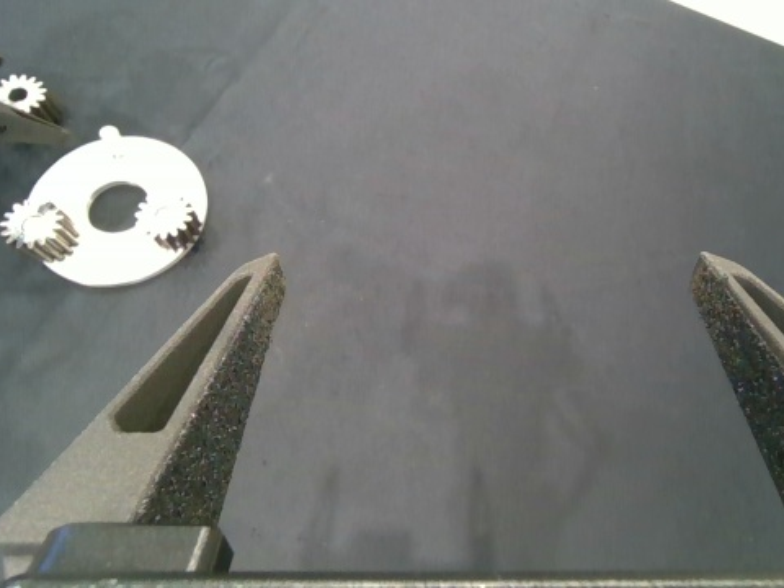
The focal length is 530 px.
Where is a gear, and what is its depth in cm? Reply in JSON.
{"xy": [41, 234], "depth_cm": 39.8}
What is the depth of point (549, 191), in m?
0.500
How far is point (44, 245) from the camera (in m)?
0.400
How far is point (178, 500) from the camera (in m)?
0.075
